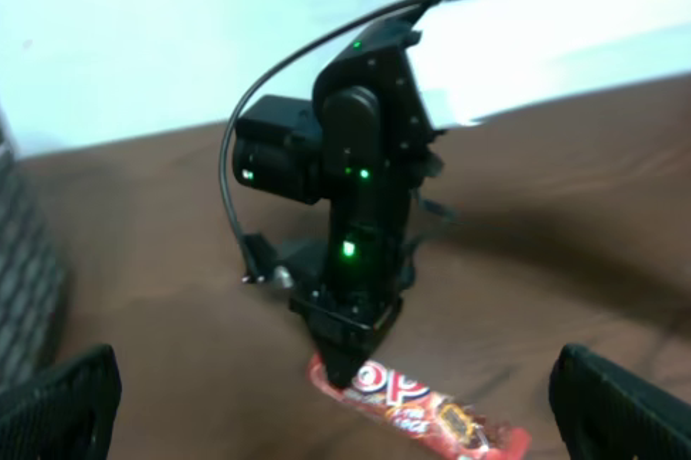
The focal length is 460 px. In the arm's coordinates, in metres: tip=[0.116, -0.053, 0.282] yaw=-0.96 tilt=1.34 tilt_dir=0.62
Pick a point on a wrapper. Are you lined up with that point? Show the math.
Wrapper: at (389, 396)
Going straight down, the gripper lands: below the image
Gap right in the image ~ 0.035 m
Gap up in the image ~ 0.133 m
Image right, in the arm's axes = (cos(yaw), sin(yaw)) = (cos(-0.96), sin(-0.96)) = (0.574, -0.819)
Image up, in the arm's axes = (-sin(yaw), cos(yaw)) = (0.819, 0.574)
Move = gap right * image right + gap up * image up = 0.035 * (0.574, -0.819) + 0.133 * (0.819, 0.574) = (0.129, 0.048) m
Goal = tip + move = (0.116, -0.053) + (0.129, 0.048) = (0.245, -0.005) m
Distance to move = sqrt(0.129**2 + 0.048**2) = 0.138 m
Lined up (within 0.02 m)? 0.138 >= 0.02, so no
